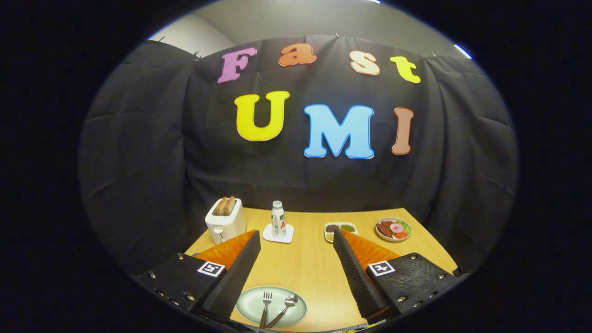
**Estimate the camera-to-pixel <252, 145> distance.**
around 0.726 metres

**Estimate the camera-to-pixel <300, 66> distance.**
around 0.633 metres

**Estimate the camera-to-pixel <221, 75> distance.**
around 0.666 metres

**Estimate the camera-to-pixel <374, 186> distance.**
around 0.746 metres

